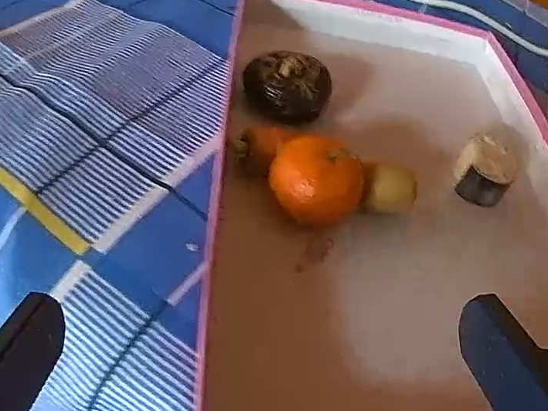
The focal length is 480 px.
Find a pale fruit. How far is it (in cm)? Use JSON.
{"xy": [390, 188], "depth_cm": 19.8}
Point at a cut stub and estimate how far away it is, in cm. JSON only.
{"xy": [485, 168], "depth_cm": 21.5}
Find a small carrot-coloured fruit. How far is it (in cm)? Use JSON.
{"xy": [261, 147], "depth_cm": 20.6}
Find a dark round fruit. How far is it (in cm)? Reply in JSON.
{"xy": [286, 86], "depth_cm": 23.4}
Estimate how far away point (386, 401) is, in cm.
15.2
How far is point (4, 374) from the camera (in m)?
0.074
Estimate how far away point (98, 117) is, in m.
0.228
